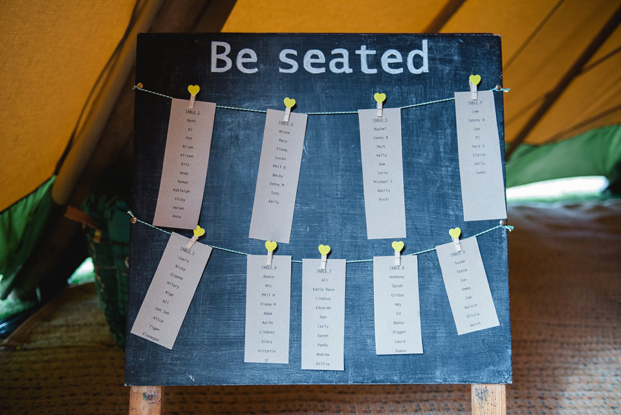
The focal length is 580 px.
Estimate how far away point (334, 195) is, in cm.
92.3
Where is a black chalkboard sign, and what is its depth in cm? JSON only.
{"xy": [314, 202], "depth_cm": 92.4}
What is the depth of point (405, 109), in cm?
92.8
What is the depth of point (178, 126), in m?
0.920
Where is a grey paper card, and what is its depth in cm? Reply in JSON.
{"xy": [277, 177], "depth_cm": 92.1}
